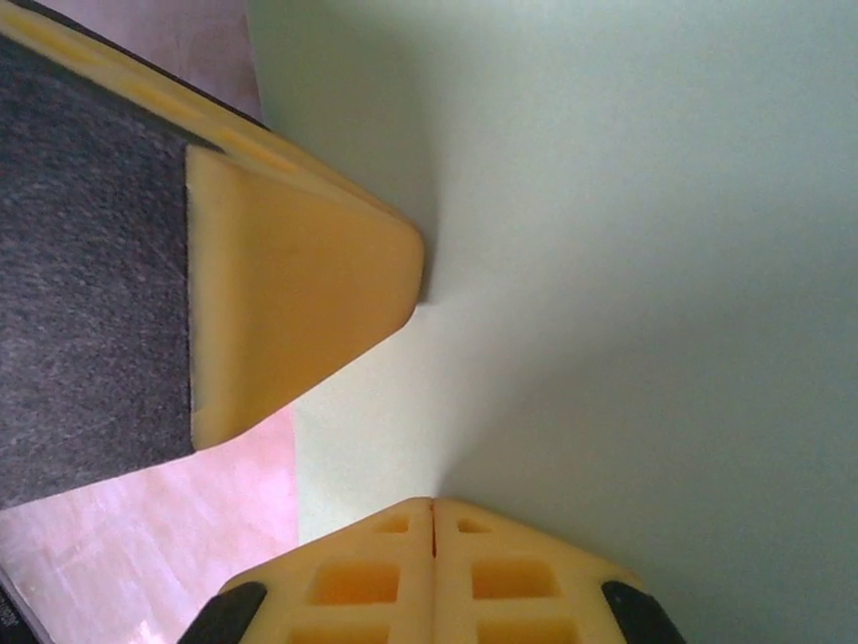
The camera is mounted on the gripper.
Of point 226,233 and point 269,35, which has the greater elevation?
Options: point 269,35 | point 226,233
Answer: point 226,233
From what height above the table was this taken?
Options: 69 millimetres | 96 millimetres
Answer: 69 millimetres
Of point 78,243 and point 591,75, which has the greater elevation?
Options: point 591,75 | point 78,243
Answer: point 78,243
